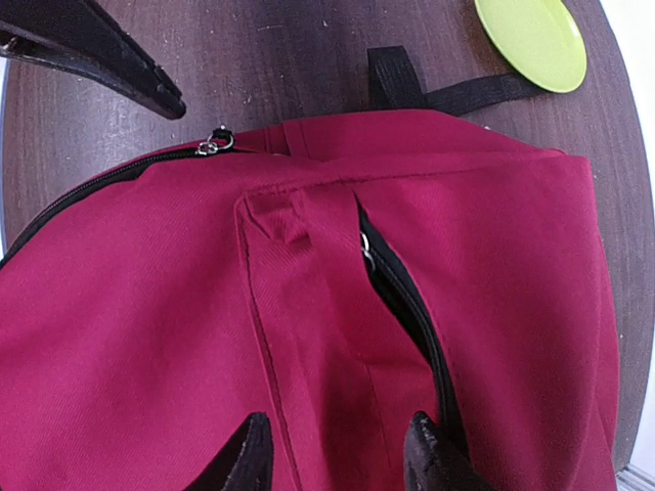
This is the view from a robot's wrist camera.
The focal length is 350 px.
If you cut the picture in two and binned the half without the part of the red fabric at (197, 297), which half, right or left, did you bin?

right

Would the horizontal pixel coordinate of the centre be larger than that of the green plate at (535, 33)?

no

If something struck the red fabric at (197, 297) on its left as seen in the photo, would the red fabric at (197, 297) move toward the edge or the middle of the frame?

the middle

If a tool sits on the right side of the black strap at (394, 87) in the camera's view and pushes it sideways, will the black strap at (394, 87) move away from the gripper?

no

